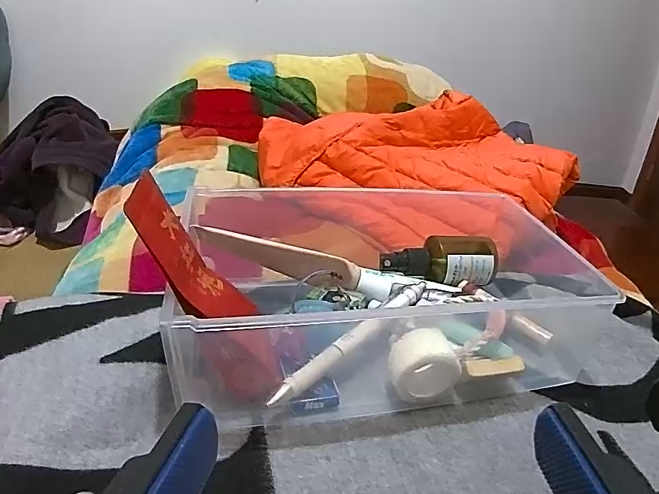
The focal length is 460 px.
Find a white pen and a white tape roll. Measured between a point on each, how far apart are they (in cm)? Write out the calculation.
White pen: pixel (303, 378), depth: about 21.9 cm
White tape roll: pixel (424, 365), depth: about 23.7 cm
Gap across the image: about 6.0 cm
Depth gap = 23.7 - 21.9 = 1.8 cm
Total distance = sqrt(gap across the image^2 + depth gap^2) = sqrt(6.0^2 + 1.8^2) = 6.3 cm
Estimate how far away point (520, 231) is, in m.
0.359
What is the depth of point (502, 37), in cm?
173.5
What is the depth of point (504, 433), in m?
0.249
